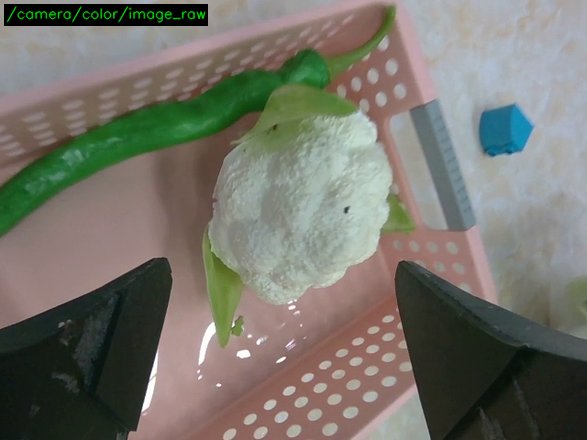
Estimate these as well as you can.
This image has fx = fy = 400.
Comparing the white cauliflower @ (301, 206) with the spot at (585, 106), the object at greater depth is the spot at (585, 106).
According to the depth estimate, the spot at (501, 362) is 0.078 m from the camera.
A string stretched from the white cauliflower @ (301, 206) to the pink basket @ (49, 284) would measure 0.145 m.
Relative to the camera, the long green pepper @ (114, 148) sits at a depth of 0.202 m.
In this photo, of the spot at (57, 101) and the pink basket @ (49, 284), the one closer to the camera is the spot at (57, 101).
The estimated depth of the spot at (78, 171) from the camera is 0.201 m.
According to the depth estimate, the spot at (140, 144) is 0.206 m from the camera.
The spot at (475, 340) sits 0.088 m from the camera.
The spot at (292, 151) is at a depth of 0.185 m.
